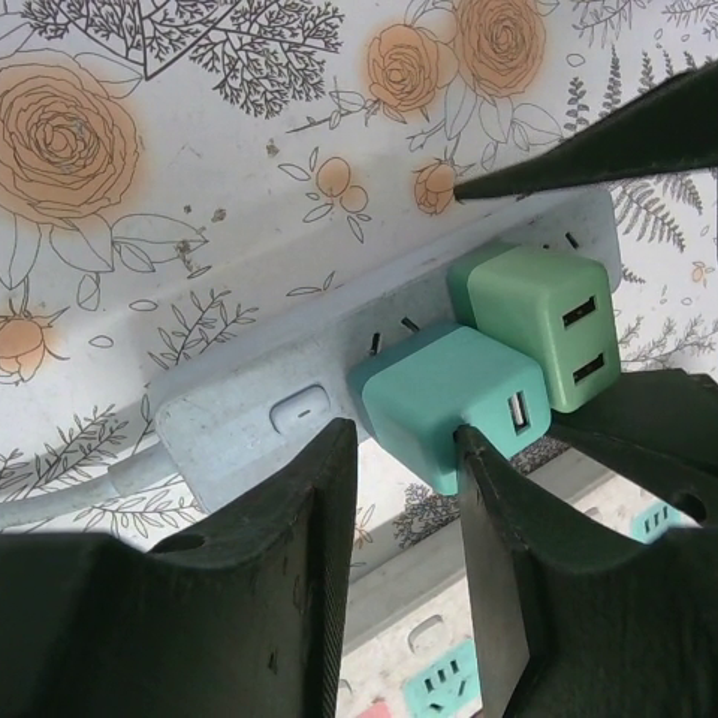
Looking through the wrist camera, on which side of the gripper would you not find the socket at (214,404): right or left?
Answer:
right
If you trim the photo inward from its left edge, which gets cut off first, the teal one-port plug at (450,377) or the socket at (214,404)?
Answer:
the socket
